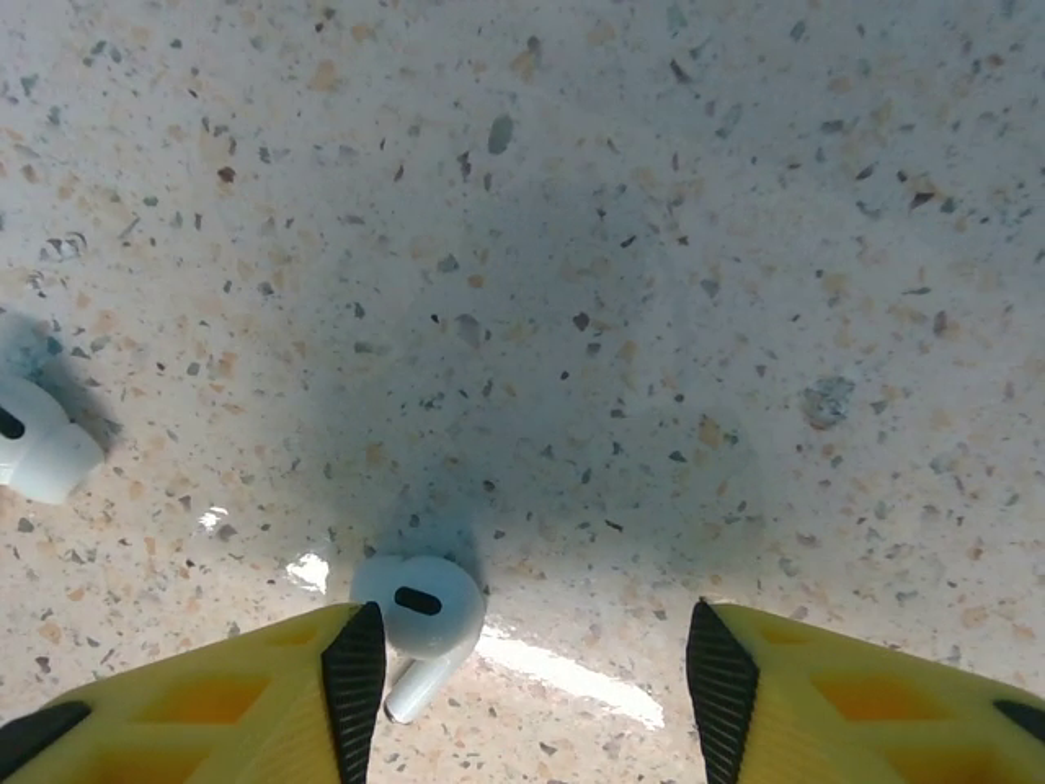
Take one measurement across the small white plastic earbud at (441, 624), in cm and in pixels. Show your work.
Physical size ≈ 1.5 cm
Opposite edges: (387, 641), (483, 611)
Apparent size = √((483 − 387)² + (641 − 611)²) = 101 px
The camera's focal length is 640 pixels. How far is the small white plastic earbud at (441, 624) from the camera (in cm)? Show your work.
Distance = focal length × physical size / apparent size = 640 × 1.5 / 101 = 9.5 cm
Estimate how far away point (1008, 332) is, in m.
0.095
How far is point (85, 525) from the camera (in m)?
0.107
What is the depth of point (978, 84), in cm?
8.8
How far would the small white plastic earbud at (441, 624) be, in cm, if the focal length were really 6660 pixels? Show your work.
Distance = focal length × physical size / apparent size = 6660 × 1.5 / 101 = 98.9 cm
